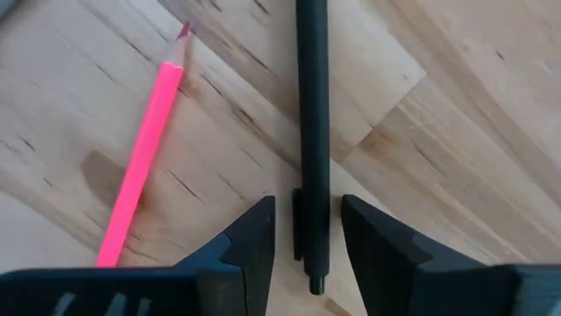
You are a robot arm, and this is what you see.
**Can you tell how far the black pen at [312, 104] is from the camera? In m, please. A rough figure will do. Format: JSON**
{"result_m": 0.09}

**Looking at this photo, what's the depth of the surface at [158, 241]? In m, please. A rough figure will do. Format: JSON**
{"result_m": 0.11}

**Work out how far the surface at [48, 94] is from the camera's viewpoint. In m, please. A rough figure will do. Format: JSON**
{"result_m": 0.10}

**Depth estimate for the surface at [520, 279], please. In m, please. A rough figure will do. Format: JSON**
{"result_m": 0.04}

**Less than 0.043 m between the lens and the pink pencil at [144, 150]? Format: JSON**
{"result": false}

